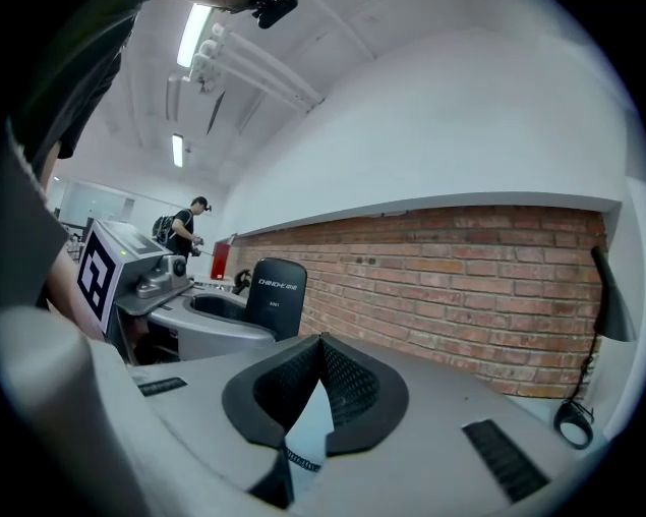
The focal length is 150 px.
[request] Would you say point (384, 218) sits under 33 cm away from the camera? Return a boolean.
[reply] false
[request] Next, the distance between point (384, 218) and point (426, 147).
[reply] 37.1 cm
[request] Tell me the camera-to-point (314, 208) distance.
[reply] 88.1 cm
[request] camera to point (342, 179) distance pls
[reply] 76.5 cm
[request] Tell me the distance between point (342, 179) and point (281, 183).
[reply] 76.7 cm
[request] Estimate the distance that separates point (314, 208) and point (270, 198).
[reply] 76.3 cm
